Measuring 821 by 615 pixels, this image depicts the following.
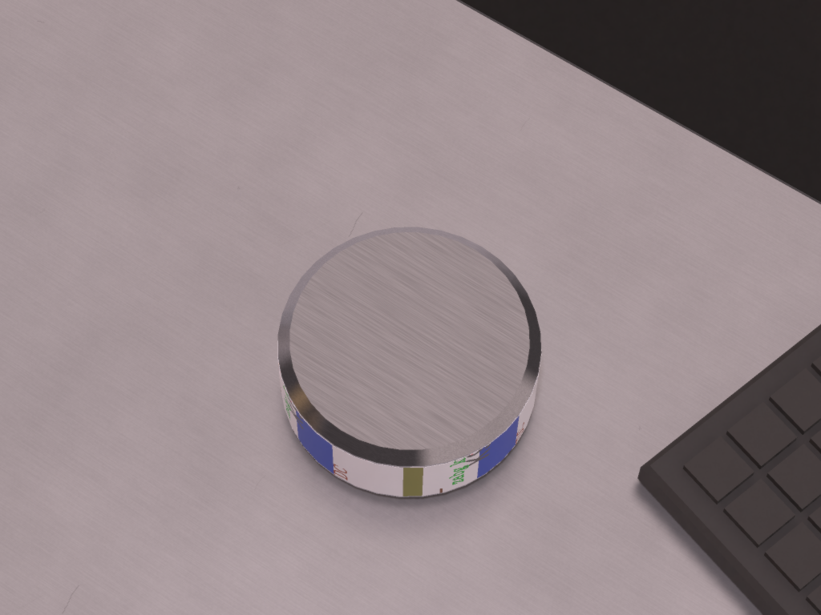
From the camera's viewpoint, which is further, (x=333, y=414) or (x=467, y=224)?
(x=467, y=224)

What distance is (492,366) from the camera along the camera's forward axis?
29.03 inches

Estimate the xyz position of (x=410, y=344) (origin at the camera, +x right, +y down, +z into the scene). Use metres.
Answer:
(0.000, 0.012, 0.740)

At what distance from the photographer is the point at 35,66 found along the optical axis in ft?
2.705

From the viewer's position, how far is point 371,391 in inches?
28.86

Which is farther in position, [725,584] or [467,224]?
[467,224]

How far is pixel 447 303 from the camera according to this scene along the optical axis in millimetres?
747

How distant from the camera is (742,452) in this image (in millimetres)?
748

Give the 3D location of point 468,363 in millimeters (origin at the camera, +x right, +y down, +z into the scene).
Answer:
(19, 18, 738)

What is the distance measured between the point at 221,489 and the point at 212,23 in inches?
7.07

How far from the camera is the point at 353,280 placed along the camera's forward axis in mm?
750

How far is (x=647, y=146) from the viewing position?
813 mm

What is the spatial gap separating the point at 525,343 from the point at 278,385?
0.288 ft

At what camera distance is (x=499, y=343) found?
74.1cm

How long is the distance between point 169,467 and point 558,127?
18.4cm

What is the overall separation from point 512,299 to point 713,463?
0.273ft

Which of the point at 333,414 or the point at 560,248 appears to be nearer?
the point at 333,414

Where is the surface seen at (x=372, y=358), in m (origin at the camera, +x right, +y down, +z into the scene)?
(-0.012, 0.016, 0.738)

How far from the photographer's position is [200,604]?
2.423ft

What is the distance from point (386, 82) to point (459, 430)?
0.154m

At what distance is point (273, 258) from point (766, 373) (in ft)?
0.562
